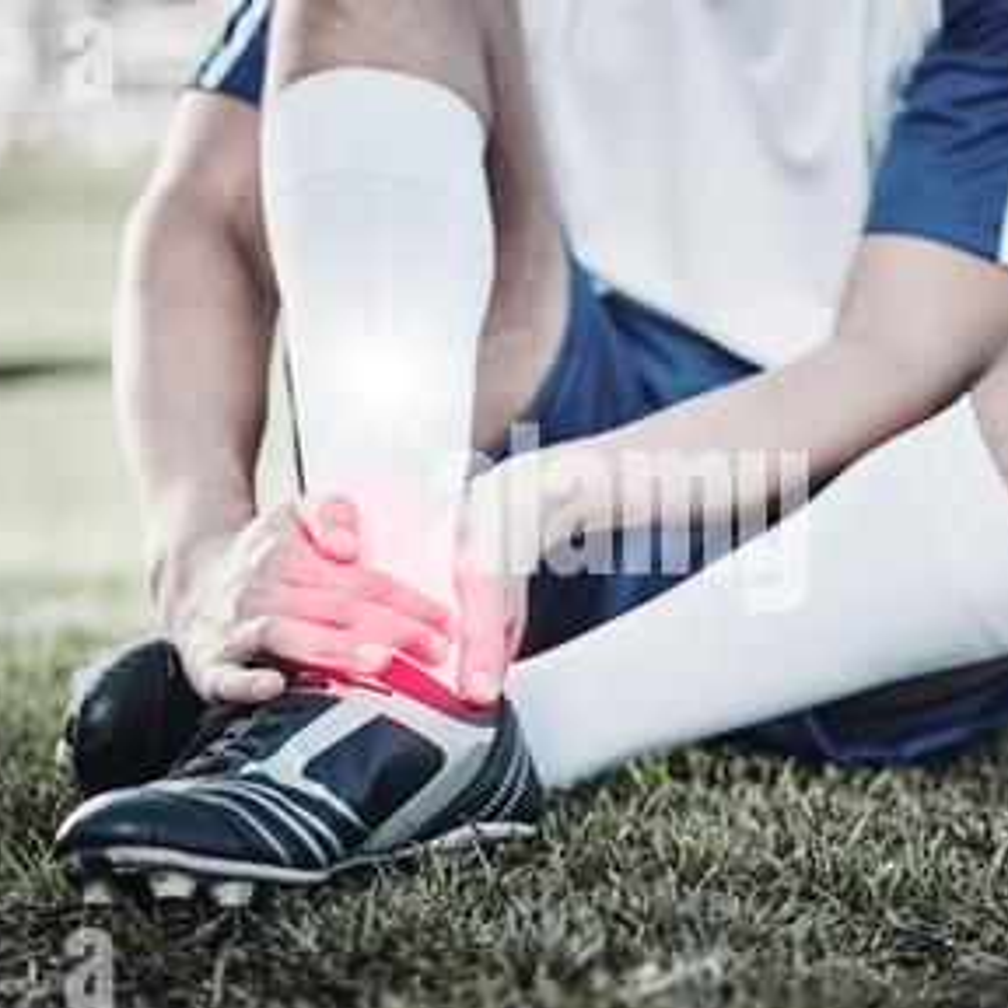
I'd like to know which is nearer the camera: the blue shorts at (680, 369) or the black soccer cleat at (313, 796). The black soccer cleat.
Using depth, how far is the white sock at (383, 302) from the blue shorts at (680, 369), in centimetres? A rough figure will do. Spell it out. Thirty-six centimetres.
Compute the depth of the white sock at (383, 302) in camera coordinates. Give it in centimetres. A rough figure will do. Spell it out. One hundred fifty-three centimetres.
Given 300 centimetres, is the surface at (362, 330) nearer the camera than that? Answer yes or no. Yes.
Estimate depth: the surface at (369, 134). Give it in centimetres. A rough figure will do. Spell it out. One hundred fifty-four centimetres.
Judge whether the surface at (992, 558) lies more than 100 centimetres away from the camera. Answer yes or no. Yes.
